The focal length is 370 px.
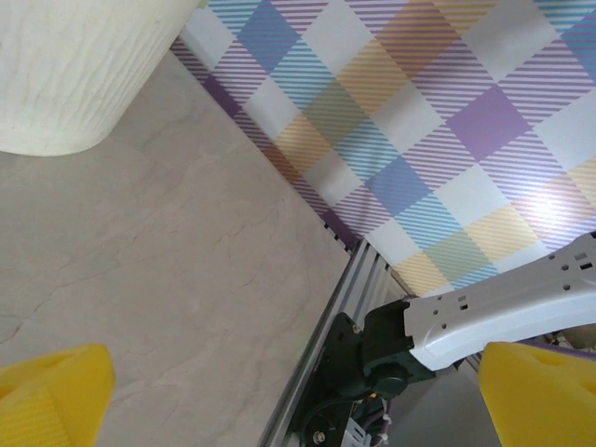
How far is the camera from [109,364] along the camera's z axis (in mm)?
91

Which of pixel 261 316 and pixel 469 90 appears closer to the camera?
pixel 261 316

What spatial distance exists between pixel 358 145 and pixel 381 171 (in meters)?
0.064

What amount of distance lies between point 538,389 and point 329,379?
0.415 m

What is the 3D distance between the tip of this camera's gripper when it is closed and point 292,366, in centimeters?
39.1

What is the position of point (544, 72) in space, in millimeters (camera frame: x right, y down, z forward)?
(354, -215, 509)

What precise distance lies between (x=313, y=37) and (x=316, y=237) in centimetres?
33.3

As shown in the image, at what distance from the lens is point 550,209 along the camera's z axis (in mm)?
589

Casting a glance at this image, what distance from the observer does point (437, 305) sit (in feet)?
1.239

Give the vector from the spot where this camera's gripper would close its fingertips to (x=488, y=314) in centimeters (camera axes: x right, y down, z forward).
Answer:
(17.8, 4.6, 23.8)

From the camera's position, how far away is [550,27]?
48.4cm

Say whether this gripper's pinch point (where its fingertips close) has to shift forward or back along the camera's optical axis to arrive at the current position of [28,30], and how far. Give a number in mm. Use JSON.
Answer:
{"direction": "forward", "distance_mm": 157}

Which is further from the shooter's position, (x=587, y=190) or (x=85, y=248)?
(x=587, y=190)

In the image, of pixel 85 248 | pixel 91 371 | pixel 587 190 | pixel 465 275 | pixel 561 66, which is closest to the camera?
pixel 91 371

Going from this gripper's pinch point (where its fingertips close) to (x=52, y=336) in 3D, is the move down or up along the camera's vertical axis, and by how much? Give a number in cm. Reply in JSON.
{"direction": "down", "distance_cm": 5.9}

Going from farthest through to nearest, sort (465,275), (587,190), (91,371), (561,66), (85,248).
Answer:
(465,275) > (587,190) > (561,66) > (85,248) > (91,371)

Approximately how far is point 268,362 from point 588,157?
0.546m

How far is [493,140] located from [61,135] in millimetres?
589

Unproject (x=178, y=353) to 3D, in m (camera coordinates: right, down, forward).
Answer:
(-0.116, 0.130, 0.368)

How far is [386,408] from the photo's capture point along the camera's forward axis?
1.692ft

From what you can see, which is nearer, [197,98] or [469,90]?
[469,90]

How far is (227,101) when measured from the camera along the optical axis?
71.6 cm

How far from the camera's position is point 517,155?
1.871 ft

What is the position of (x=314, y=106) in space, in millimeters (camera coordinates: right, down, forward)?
(39, -212, 657)

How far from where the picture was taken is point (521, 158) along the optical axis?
57.1 cm

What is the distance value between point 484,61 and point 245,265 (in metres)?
0.454

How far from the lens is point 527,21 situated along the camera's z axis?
49.0 centimetres
